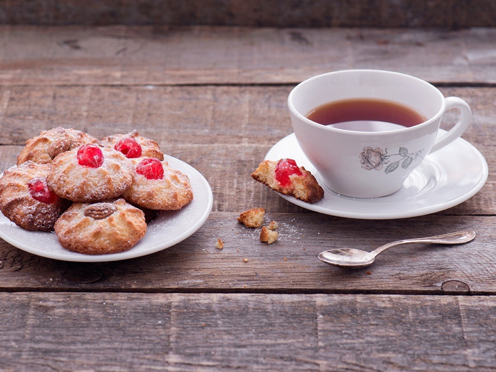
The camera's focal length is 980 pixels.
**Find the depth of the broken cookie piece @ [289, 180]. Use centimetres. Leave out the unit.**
66.3

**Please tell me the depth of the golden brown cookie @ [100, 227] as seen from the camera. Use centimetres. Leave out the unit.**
59.7

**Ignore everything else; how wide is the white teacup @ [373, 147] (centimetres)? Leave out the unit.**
11.8

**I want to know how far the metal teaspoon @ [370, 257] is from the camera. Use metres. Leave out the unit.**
0.624

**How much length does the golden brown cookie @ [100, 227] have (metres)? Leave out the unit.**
0.055

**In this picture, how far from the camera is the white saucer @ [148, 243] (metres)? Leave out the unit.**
0.609

